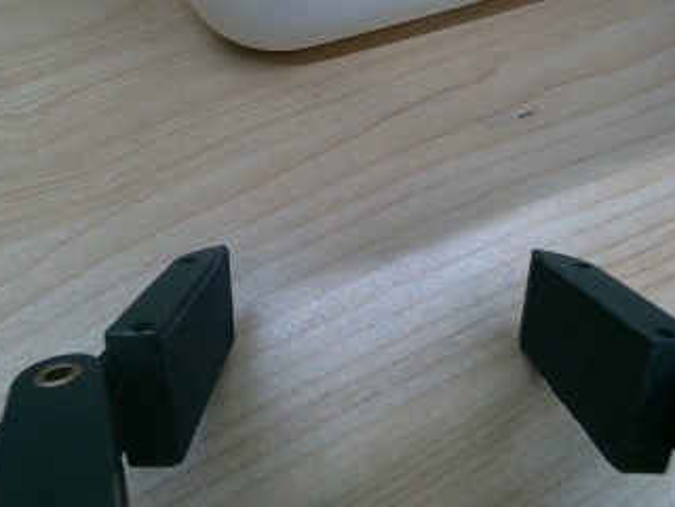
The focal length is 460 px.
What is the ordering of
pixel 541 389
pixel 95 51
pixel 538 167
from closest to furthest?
1. pixel 541 389
2. pixel 538 167
3. pixel 95 51

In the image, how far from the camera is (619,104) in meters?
0.145

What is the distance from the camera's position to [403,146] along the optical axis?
0.443 feet

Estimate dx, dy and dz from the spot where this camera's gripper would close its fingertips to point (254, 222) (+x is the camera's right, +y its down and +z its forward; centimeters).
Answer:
(-3.1, -1.6, 0.8)

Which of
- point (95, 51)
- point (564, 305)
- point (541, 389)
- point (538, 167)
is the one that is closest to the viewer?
point (564, 305)

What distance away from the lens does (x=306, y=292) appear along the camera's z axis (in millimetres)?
112

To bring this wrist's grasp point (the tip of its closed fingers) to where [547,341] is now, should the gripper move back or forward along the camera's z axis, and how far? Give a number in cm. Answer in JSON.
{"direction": "back", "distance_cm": 2.9}

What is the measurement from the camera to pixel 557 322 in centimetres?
8.0

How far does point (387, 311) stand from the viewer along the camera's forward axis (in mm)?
110

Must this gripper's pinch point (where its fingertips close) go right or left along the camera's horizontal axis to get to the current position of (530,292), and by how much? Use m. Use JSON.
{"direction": "right", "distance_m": 0.029}

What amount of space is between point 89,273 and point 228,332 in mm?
42

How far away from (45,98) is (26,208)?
0.042 m

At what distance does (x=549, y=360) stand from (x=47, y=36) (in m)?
0.184

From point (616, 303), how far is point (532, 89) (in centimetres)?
10.1

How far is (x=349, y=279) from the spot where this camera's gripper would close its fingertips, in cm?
0.6

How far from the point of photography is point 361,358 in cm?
10.4

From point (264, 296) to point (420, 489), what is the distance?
5.4cm

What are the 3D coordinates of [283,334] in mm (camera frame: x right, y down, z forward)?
(-13, 19, 107)

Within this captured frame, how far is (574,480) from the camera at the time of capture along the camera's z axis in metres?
0.092

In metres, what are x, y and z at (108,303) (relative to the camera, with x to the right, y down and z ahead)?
(-0.055, 0.012, 0.110)

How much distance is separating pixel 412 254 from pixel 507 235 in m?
0.026

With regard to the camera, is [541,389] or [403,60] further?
[403,60]

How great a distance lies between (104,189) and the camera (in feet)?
0.414

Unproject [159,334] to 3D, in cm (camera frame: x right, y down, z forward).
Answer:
(-2.5, 1.1, 6.3)

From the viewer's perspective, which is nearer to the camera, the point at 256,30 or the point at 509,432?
the point at 509,432

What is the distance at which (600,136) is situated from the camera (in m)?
0.138

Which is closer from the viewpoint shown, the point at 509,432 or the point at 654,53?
the point at 509,432
